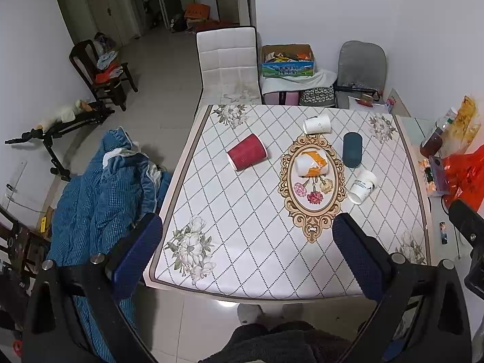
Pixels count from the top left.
1. Depth estimate for the dark teal cup located at x=352, y=149, please. A rough figure will do. Write numbers in words.
twenty-four inches
2. Would the red cup located at x=247, y=152 make it through a 10 inches-wide passage? True or false?
true
3. What is the depth value of the red cup located at x=247, y=152? A rough figure will do. Write numbers in words.
twenty-five inches
4. Which is closest to the camera between the plain white cup located at x=317, y=124 and the patterned table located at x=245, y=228?
the patterned table
5. Is the blue blanket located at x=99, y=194 or the white chair the nearer one?
the blue blanket
